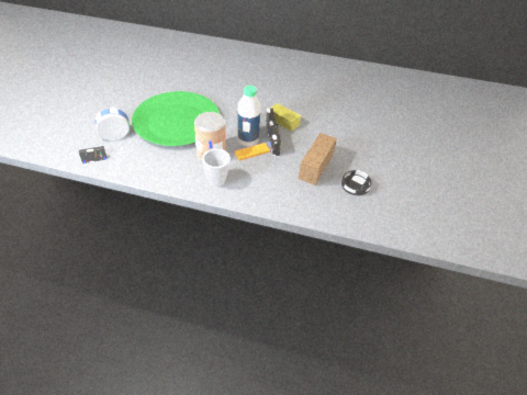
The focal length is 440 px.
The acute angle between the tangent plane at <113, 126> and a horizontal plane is 90 deg.
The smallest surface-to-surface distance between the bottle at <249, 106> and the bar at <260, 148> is 0.9 cm.
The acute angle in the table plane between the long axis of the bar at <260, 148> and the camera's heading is 62 deg.
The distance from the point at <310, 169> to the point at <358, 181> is 13.0 cm.
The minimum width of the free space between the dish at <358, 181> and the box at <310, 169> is 5.0 cm.
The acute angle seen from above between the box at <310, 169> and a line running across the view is 64 deg.
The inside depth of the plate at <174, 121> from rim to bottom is 1.5 cm.
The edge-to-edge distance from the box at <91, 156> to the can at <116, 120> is 5.4 cm.
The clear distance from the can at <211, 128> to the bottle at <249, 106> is 4.8 cm.
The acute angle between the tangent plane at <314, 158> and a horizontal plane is 0 deg.
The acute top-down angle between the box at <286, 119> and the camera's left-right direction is 40 deg.
